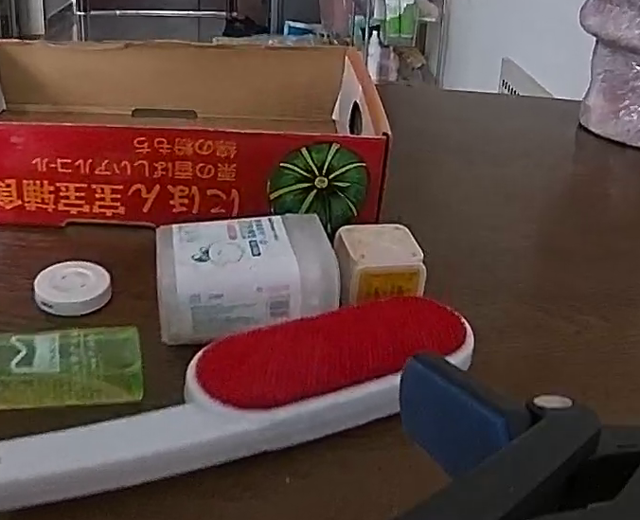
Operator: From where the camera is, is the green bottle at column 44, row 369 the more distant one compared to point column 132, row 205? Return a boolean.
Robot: false
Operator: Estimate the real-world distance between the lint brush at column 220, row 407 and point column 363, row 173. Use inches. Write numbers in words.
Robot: seven inches
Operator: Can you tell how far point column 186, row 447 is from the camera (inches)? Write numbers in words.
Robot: ten inches
